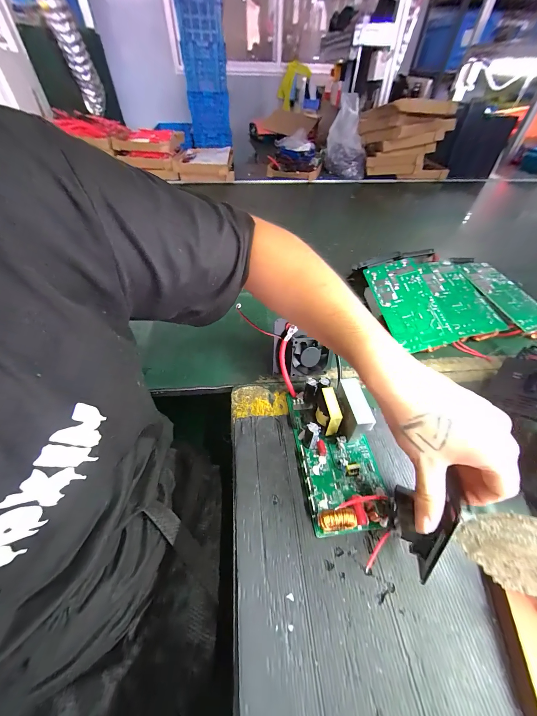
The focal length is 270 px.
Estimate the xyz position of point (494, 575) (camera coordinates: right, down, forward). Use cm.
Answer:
(20.6, 19.8, 24.4)

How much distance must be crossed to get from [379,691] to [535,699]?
0.409ft

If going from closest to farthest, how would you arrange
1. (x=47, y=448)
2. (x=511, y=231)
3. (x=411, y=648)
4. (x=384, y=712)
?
(x=47, y=448), (x=384, y=712), (x=411, y=648), (x=511, y=231)

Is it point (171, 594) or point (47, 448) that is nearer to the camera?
point (47, 448)

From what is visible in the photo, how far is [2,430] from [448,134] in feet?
4.990

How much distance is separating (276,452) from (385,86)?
68.28 inches

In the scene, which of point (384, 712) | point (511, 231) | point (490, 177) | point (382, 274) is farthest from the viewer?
point (490, 177)

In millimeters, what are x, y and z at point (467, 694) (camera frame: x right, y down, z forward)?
(165, 279, 223)

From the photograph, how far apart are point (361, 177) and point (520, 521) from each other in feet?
4.491

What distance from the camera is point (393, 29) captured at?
979 mm

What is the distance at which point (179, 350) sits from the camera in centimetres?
47.3

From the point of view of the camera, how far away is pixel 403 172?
1130mm

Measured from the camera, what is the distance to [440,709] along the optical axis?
0.713ft

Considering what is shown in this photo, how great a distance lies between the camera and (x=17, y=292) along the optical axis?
0.142 metres

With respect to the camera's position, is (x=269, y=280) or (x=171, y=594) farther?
(x=171, y=594)

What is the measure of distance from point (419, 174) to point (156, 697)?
1.628 meters

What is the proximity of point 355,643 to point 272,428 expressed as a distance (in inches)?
8.68

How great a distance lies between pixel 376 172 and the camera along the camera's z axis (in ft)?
3.788

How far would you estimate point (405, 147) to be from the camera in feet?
3.499

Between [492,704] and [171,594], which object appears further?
[171,594]

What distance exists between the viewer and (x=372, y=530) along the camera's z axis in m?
0.296

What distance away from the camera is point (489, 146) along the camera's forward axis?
1.035 metres

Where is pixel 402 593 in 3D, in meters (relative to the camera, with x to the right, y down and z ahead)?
(0.131, 0.231, 0.264)
